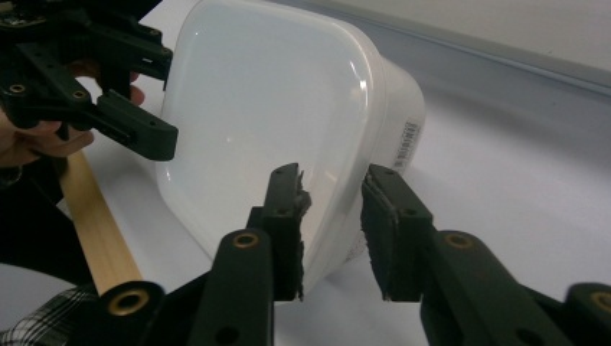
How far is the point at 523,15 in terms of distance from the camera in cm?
18.7

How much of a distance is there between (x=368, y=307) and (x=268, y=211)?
0.364 ft

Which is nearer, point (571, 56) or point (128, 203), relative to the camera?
point (571, 56)

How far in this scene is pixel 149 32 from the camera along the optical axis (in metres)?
0.209

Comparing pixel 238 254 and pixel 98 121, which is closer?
pixel 238 254

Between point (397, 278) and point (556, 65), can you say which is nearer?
point (397, 278)

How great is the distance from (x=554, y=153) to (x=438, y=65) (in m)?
0.090

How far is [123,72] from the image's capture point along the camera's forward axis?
0.213 metres

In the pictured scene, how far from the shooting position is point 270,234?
71 millimetres

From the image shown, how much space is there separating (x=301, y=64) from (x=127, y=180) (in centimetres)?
22.7

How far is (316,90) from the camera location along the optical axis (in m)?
0.111

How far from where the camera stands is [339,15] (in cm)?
27.4

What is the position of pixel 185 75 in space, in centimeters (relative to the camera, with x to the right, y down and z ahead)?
(-7.2, -5.8, 18.8)

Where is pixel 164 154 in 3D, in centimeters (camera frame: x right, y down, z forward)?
(-7.6, -1.0, 17.0)

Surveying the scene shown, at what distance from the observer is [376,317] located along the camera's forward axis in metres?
0.154

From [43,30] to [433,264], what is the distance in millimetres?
228

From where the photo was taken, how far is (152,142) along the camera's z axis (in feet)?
0.525
